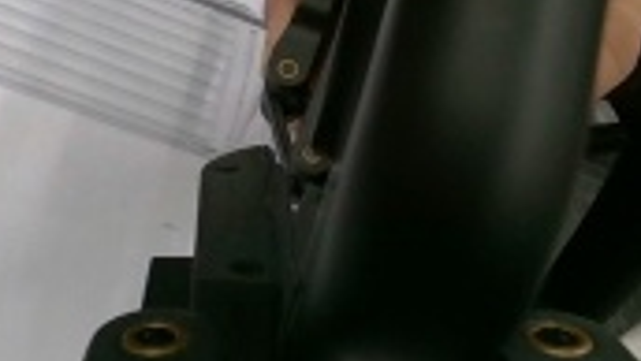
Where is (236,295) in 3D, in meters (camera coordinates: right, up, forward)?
(-0.009, -0.013, 0.087)

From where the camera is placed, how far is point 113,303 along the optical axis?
269 millimetres

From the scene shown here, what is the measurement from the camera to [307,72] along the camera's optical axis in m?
0.193

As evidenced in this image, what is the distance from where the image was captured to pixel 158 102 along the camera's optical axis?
32.6 cm

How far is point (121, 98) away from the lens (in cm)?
32.0

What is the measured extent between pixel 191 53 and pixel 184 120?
0.038 metres

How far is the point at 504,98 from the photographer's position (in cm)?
5.6

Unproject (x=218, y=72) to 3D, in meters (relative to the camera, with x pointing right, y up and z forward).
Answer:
(-0.045, 0.046, 0.350)

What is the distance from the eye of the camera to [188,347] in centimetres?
7.7

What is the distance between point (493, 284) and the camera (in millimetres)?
62

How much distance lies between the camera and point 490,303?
2.47 inches

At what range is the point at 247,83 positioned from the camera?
354mm

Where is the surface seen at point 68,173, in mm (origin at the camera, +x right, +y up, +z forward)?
(-93, 3, 291)
